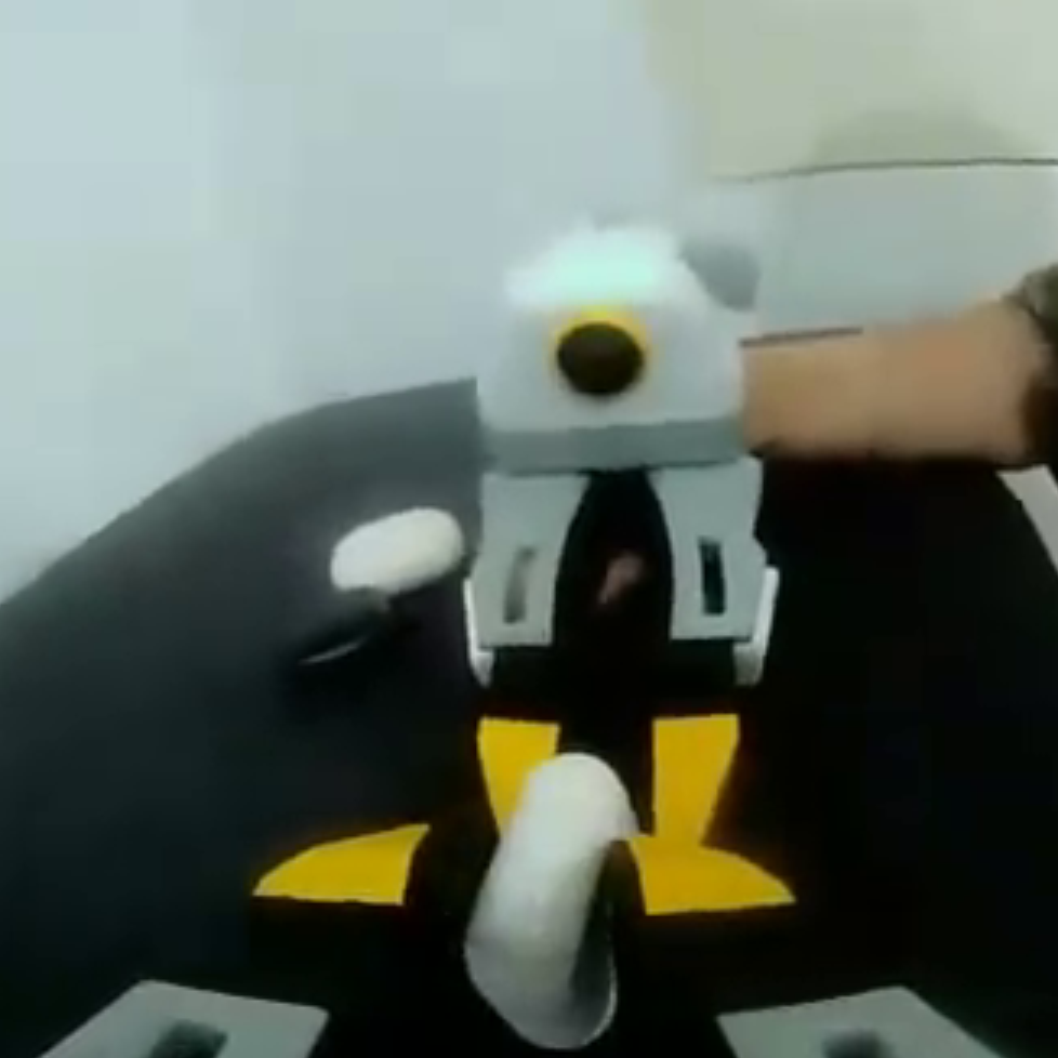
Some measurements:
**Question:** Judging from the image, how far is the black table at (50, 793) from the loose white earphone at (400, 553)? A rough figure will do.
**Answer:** A straight line from the black table at (50, 793) to the loose white earphone at (400, 553) would be 20 cm long.

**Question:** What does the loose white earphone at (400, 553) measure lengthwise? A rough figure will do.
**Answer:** At full length, the loose white earphone at (400, 553) measures close to 6 cm.

